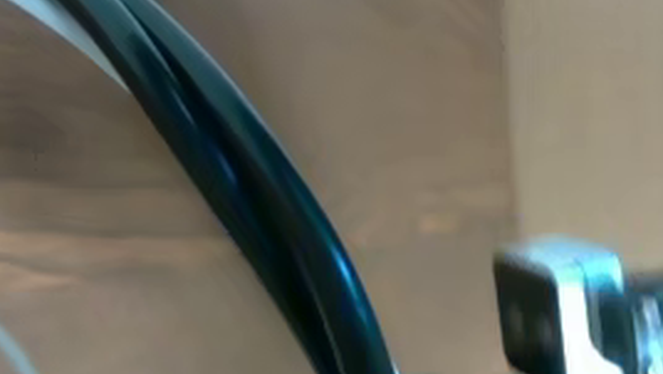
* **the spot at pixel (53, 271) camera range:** 0.40 metres
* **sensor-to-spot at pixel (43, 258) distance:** 0.40 metres
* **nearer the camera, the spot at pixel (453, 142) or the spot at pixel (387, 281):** The spot at pixel (387, 281)
